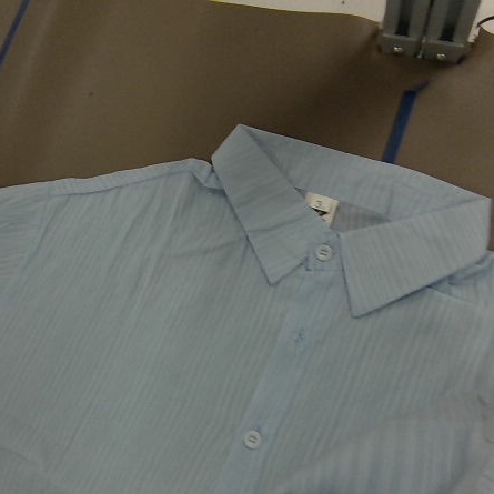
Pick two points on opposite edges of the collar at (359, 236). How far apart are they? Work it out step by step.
Actual size ≈ 17.9 cm
Edges: (230, 202), (467, 265)
Size in pixels = √((467 - 230)² + (265 - 202)²) = 245 px
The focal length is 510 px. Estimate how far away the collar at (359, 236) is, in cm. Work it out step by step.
Depth = focal length × actual size / size in pixels = 510 × 17.9 / 245 = 37.3 cm
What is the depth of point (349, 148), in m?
0.41
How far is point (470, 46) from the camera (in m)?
0.40
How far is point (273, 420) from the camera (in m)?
0.37
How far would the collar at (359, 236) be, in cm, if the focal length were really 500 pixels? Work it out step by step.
Depth = focal length × actual size / size in pixels = 500 × 17.9 / 245 = 36.5 cm
